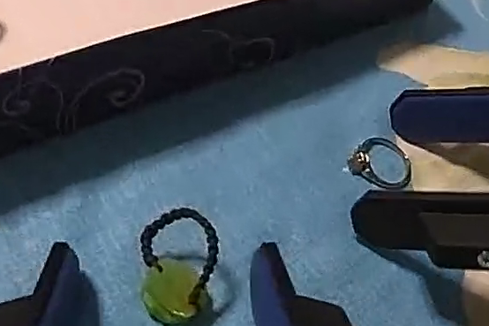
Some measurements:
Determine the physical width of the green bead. 1.4 cm
